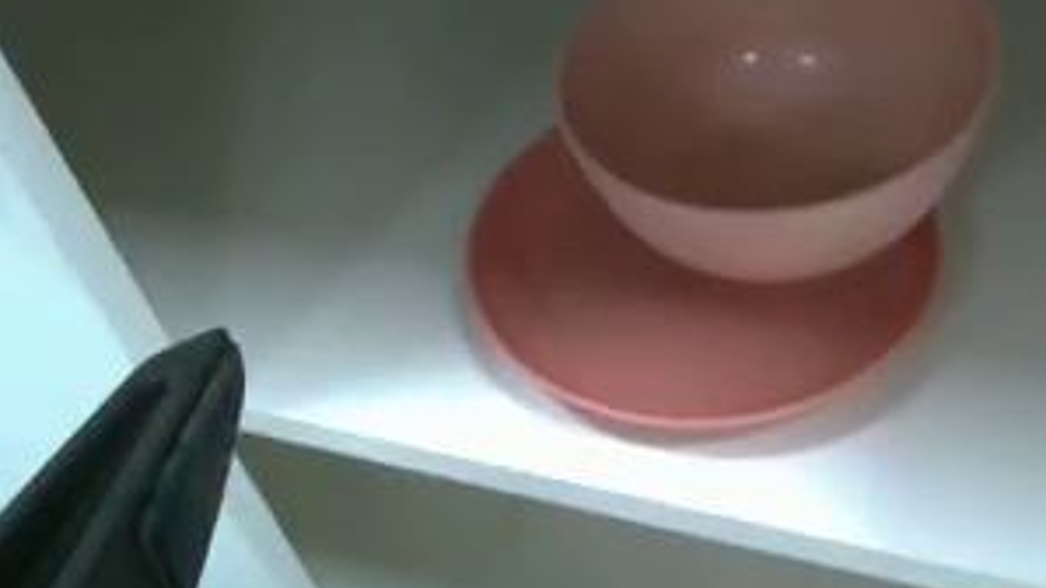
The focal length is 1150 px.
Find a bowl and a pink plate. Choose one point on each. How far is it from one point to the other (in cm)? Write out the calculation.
Bowl: at (774, 82), depth ≈ 42.1 cm
Pink plate: at (659, 344), depth ≈ 38.6 cm
Gap in the image plane ≈ 10.8 cm
Depth gap = 42.1 - 38.6 = 3.5 cm
Distance = √(gap in the image plane² + depth gap²) = √(10.8² + 3.5²) = 11.4 cm
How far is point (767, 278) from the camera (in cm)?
37.5
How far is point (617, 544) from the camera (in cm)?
68.4
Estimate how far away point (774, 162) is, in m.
0.433
